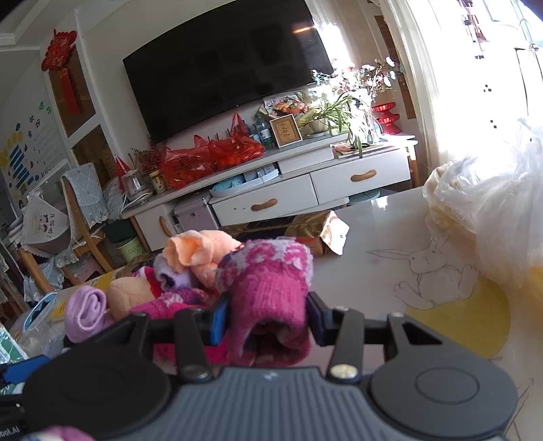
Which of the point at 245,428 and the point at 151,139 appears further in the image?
the point at 151,139

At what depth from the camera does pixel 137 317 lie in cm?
8.4

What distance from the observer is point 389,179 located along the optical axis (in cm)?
124.6

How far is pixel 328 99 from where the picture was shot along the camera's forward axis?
1317mm

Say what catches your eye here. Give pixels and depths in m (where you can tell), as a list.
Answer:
- rabbit drawing (431, 268): 0.240 m
- magenta patterned sock roll (268, 299): 0.111 m
- table (373, 230): 0.344 m
- plastic bag (492, 210)

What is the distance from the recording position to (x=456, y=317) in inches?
6.99

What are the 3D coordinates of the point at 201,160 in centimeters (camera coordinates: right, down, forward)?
(-37.7, -42.7, 130.6)

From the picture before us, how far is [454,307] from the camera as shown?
18.7cm

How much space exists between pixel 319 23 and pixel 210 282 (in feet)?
5.239

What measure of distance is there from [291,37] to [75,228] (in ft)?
6.073

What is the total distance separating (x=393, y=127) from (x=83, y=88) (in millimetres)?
2251

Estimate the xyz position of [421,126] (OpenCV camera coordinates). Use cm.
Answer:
(83.7, -62.4, 112.1)

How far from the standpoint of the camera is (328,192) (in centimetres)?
130.5

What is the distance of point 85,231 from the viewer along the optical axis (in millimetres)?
1393

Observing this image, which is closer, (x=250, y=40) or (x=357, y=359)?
(x=357, y=359)

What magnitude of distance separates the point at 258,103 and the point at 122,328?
1.561m

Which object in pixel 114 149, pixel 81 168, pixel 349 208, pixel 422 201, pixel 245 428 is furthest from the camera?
pixel 114 149

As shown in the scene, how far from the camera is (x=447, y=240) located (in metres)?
0.264
